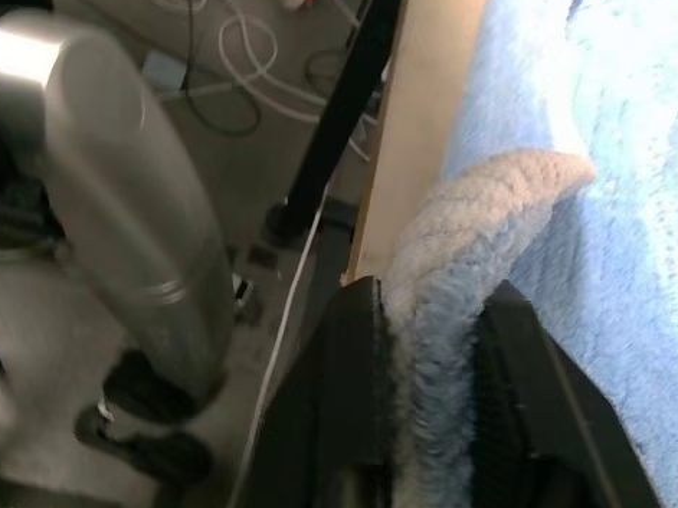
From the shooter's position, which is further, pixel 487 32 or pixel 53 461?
pixel 53 461

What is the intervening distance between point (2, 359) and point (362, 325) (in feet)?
3.190

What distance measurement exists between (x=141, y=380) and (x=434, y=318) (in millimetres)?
605

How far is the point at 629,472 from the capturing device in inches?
2.37

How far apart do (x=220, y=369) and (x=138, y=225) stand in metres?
0.260

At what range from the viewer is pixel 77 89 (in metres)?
0.318

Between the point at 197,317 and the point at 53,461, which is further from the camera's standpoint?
the point at 53,461

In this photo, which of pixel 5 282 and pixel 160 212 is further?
pixel 5 282

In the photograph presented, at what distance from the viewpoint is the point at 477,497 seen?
6.8cm

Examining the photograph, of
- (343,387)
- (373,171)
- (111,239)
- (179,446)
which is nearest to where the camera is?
(343,387)

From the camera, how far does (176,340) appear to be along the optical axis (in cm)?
50.6

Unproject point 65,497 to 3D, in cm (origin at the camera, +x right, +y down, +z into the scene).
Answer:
(-38.7, 34.5, 81.2)

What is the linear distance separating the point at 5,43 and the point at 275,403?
0.317m

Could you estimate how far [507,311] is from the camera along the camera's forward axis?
0.072 meters

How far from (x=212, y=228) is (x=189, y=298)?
6.1cm

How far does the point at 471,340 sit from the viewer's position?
7.1cm

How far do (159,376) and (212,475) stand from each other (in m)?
0.353

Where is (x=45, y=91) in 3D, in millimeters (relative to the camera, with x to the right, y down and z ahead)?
(-156, -86, 306)

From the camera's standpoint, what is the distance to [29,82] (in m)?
0.303

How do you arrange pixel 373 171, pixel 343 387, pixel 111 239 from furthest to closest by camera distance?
pixel 111 239 → pixel 373 171 → pixel 343 387

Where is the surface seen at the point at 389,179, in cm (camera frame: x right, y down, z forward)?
(1.7, -2.5, 18.6)

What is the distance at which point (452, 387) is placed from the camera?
0.071m

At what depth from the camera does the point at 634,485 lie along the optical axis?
0.059m
